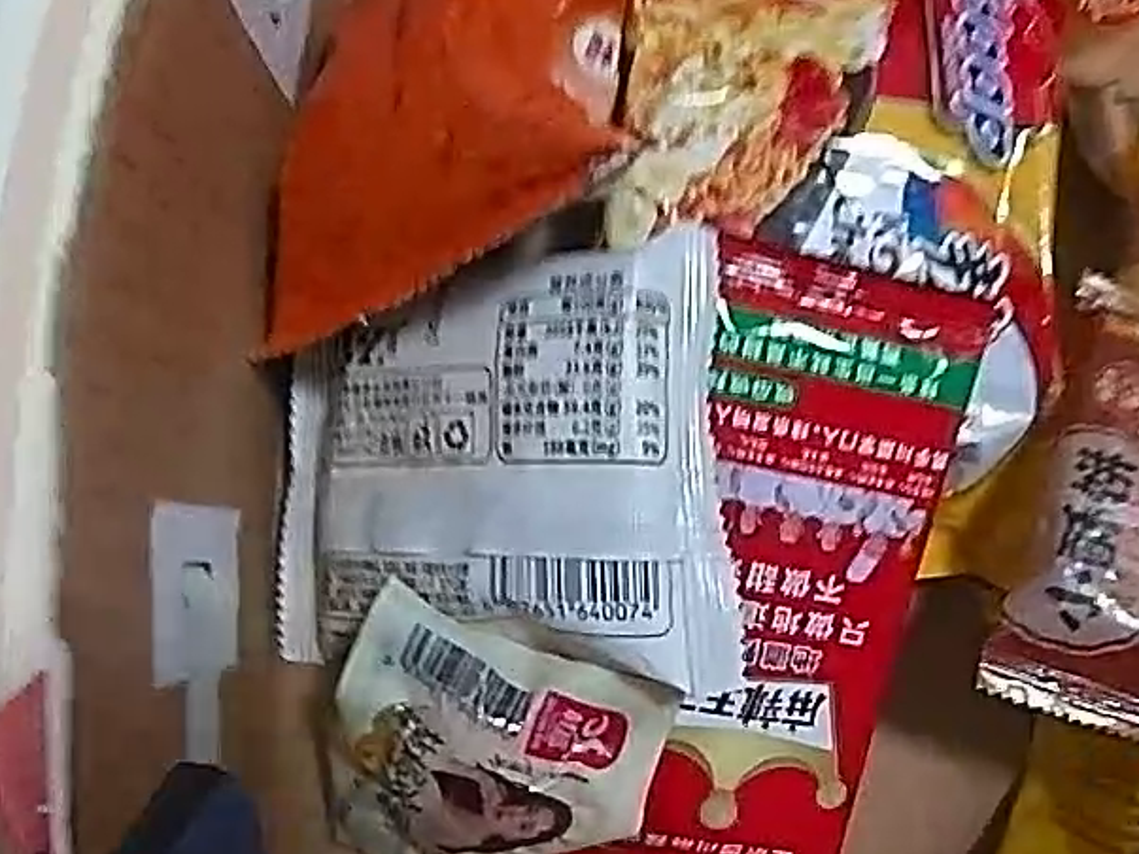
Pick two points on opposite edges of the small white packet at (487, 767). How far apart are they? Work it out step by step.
Actual span ~ 6.2 cm
Edges: (331, 711), (642, 824)
Apparent span = sqrt((642 - 331)**2 + (824 - 711)**2) = 331 px
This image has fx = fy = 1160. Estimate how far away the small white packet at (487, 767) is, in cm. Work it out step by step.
Depth = focal length * actual span / apparent span = 1160 * 6.2 / 331 = 21.7 cm
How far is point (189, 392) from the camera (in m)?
0.176
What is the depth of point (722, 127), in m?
0.221
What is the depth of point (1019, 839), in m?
0.239
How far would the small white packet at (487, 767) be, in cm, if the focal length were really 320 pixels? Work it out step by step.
Depth = focal length * actual span / apparent span = 320 * 6.2 / 331 = 6.0 cm
